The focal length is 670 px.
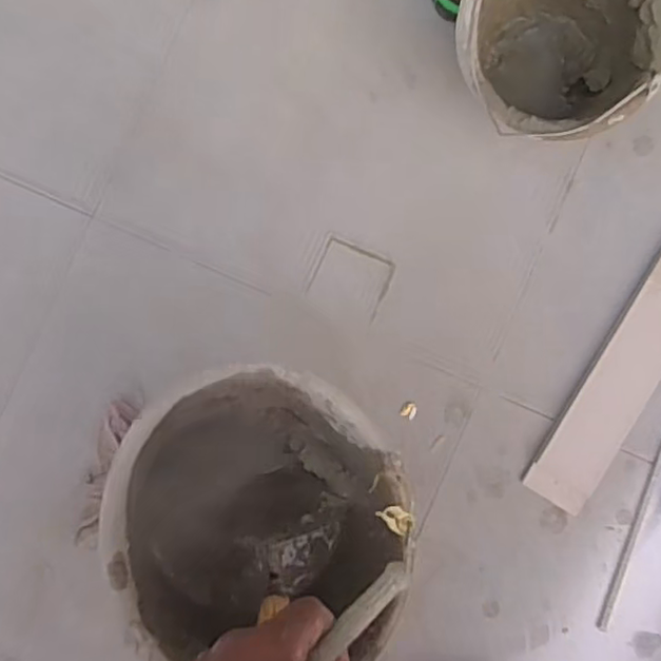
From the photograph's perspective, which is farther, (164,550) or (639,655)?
(639,655)

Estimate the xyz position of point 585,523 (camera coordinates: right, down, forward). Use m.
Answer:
(0.364, 0.268, 0.954)

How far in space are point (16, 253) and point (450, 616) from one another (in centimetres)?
77.8

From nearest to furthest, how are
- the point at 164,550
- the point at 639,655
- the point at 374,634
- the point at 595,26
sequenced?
the point at 374,634, the point at 164,550, the point at 595,26, the point at 639,655

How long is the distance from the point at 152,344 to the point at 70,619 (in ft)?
1.313

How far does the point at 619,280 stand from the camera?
905 millimetres

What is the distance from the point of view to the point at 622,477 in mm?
943

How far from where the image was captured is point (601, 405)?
36.47 inches

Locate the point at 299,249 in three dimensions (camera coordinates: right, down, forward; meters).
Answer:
(-0.040, -0.120, 0.949)

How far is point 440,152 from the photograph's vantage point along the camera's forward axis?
2.996 feet

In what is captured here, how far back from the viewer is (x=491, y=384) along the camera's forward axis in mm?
943

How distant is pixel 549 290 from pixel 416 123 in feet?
0.991

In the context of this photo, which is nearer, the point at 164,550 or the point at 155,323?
the point at 164,550

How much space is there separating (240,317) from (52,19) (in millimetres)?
493

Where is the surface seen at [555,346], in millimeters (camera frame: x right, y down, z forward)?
(319, 19, 922)

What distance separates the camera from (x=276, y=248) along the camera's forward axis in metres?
0.954

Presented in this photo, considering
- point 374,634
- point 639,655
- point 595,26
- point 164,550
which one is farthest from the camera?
point 639,655

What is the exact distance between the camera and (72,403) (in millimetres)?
993

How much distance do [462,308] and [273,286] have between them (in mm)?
270

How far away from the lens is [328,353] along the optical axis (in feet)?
3.096

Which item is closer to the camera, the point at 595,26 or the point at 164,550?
the point at 164,550

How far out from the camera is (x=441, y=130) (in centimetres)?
90.7

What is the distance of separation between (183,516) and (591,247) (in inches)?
24.58
